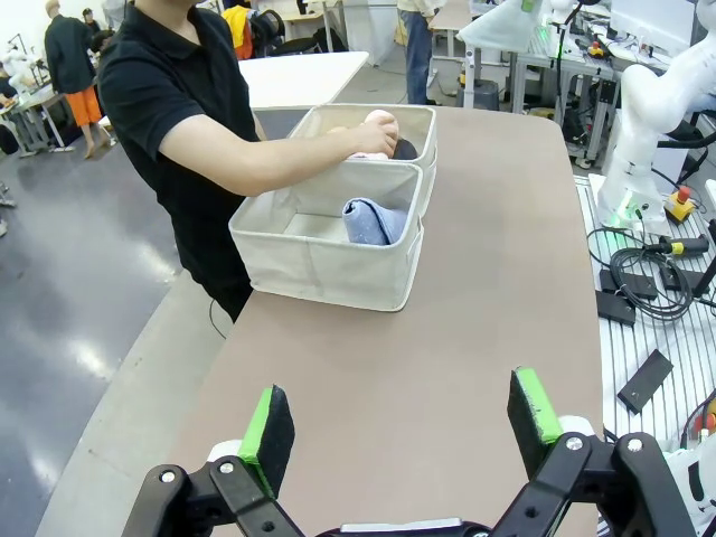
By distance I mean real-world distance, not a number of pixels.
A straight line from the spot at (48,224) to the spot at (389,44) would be 3.8 m long.
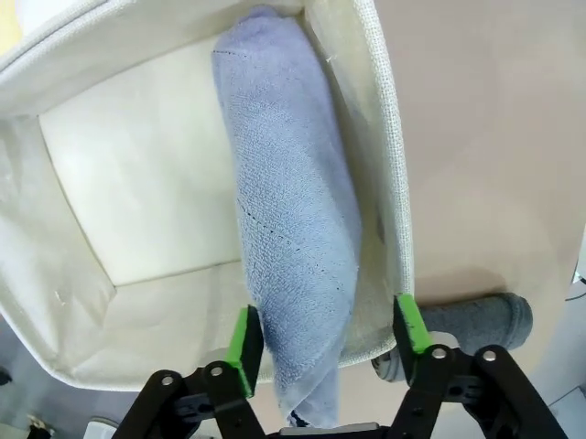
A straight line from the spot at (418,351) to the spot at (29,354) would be 2.7 m long.
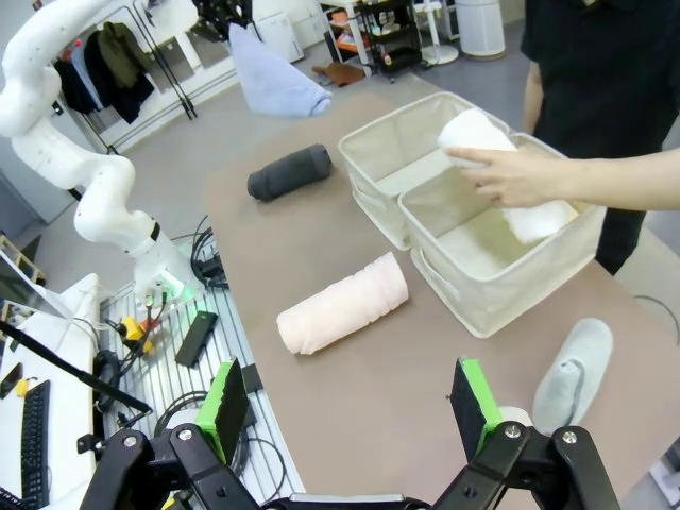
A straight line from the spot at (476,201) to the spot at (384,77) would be 2.8 m long.
